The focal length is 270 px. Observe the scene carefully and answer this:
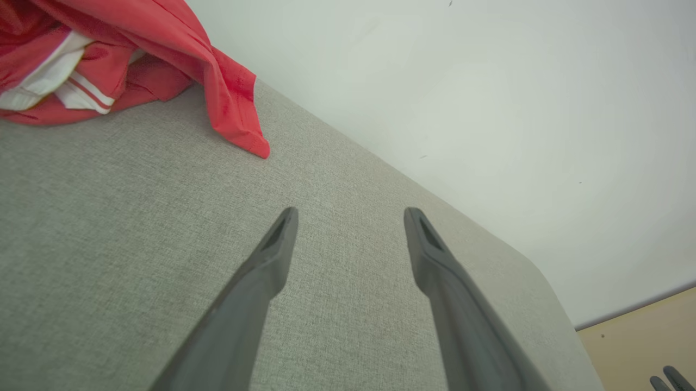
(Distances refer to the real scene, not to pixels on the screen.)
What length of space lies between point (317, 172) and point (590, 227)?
34.63 inches

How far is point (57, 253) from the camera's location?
12.2 centimetres

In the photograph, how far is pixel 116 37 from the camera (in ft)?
0.491

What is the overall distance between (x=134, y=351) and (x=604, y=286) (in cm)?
136.6

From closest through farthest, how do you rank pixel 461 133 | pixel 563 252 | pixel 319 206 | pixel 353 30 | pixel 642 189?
pixel 319 206 < pixel 353 30 < pixel 461 133 < pixel 642 189 < pixel 563 252

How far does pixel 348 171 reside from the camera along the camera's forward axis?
322mm

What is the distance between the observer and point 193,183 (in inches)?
7.36

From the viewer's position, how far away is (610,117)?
541 millimetres

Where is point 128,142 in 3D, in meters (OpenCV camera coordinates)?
(-0.150, -0.031, 0.177)

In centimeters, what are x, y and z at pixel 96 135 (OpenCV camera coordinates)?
(-16.4, -3.4, 16.7)

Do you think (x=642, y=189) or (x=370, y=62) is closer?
(x=370, y=62)

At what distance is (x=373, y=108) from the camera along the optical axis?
537mm

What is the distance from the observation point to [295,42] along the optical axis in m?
0.464

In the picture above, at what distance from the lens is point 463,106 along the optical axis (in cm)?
53.3

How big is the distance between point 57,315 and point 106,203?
6.1 centimetres

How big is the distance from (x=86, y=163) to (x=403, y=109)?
0.492m

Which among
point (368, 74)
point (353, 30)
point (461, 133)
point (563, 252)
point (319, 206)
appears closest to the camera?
point (319, 206)

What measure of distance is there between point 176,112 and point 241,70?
0.084m

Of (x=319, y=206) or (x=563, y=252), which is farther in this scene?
(x=563, y=252)

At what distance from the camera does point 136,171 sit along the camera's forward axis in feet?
0.551

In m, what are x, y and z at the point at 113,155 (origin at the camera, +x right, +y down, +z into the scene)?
(-0.150, -0.020, 0.166)

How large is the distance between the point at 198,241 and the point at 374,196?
20.1cm

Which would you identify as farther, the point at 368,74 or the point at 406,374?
the point at 368,74
